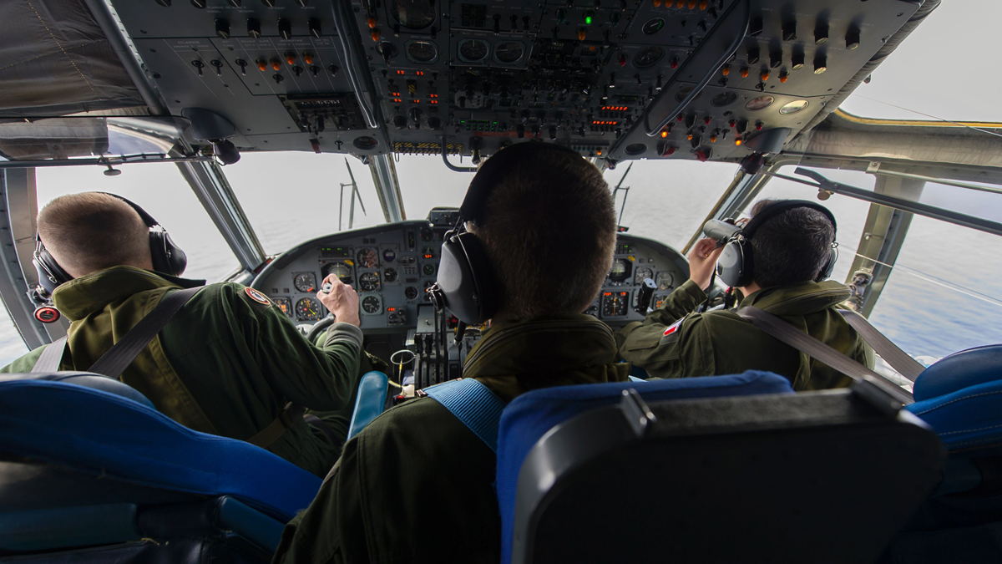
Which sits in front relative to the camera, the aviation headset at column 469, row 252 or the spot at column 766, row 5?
The aviation headset at column 469, row 252
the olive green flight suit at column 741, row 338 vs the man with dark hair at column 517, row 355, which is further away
The olive green flight suit
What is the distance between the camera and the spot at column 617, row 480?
26.2 centimetres
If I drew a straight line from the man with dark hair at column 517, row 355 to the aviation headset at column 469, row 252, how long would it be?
13.3 centimetres
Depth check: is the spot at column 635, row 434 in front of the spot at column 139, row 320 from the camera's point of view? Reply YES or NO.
YES
